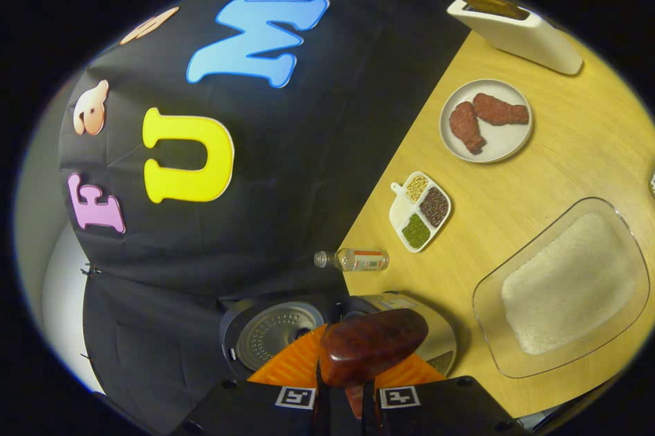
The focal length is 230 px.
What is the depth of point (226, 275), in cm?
94.6
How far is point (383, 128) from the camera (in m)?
0.588
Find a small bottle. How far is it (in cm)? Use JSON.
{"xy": [351, 260], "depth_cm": 53.6}
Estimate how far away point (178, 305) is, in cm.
84.9
